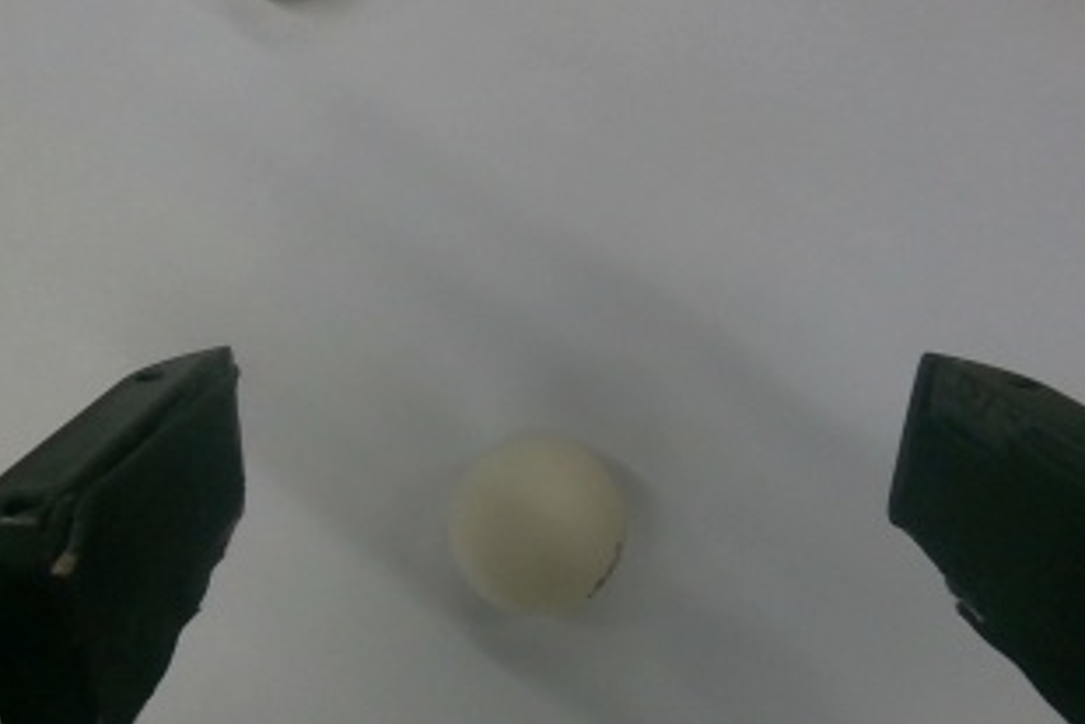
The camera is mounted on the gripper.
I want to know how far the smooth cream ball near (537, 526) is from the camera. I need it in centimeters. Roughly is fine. The depth is 16 cm.
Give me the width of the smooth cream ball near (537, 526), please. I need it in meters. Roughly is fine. Roughly 0.04 m.
